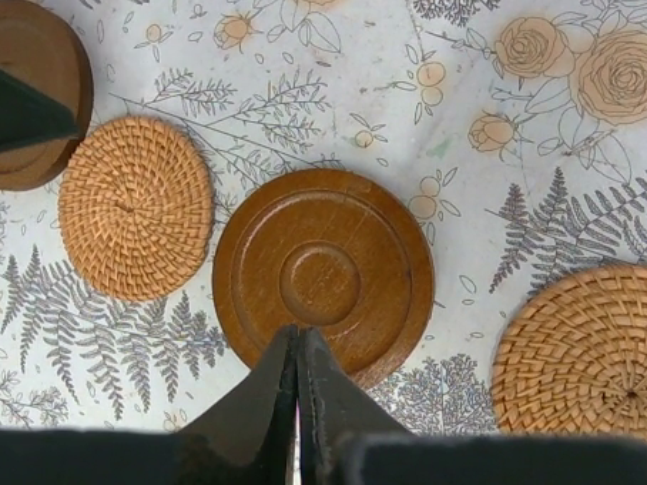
Query: Looking at this photo, what's the depth of the spot at pixel (431, 307) in inches? Number only.
Result: 9.9
Query: What's the length of the vector from the spot at pixel (569, 415) to the spot at pixel (321, 276) in inches? Number only.
Result: 4.9
Query: what is distance of the spot at pixel (321, 276) to the camera
Give it in inches. Number only.
Result: 10.6
Query: Depth to the spot at pixel (73, 248), please. Give it in inches. Number only.
Result: 12.2
Query: Checking: how far is the spot at pixel (197, 274) from my camera right now in inches? Number only.
Result: 11.6
Query: How far does the camera sit from the spot at pixel (569, 415) in inches? Number only.
Result: 9.4
Query: Can you tell if the spot at pixel (16, 187) is closer to the camera than the spot at pixel (341, 221)? Reply YES or NO.
Result: NO.
Query: What is the Euclidean distance between the spot at pixel (341, 221) and the spot at pixel (197, 274) in inches? Number only.
Result: 3.4
